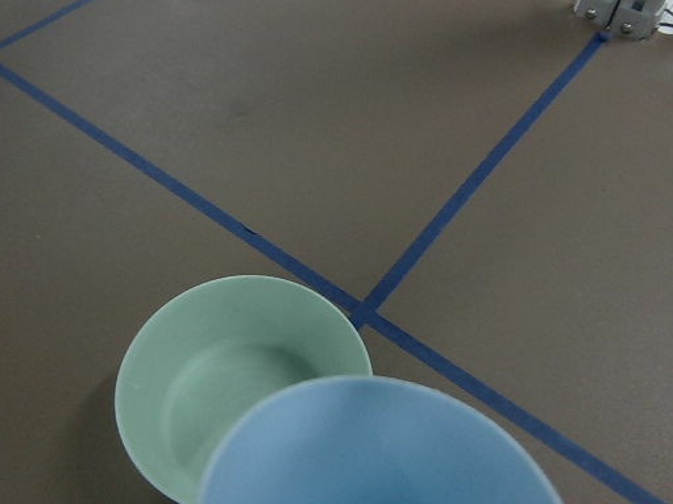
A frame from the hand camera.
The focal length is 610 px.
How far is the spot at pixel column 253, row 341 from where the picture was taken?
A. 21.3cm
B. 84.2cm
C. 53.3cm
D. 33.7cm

D

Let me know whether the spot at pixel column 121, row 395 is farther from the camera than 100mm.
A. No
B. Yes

B

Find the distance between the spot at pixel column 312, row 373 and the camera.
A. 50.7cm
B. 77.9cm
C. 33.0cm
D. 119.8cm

C

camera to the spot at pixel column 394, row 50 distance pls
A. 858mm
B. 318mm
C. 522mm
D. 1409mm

C

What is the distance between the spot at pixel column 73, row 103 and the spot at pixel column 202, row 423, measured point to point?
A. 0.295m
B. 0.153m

A

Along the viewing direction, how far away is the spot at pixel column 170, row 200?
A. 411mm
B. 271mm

A

